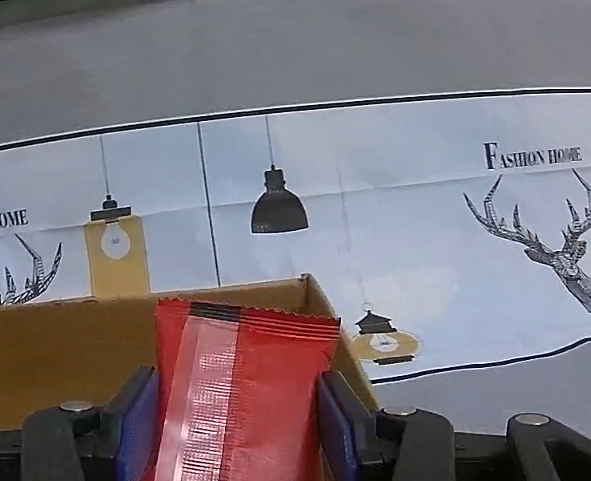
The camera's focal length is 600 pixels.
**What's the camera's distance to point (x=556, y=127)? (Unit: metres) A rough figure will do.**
Roughly 0.65 metres.

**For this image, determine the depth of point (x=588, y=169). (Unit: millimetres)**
About 646 millimetres from the camera.

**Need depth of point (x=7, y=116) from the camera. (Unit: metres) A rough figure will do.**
Roughly 0.55 metres from the viewpoint.

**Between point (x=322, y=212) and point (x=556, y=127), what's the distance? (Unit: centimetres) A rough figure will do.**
About 30 centimetres.

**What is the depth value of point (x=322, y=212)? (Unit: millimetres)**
614 millimetres, roughly.

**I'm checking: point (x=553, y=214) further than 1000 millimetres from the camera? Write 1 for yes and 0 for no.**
0

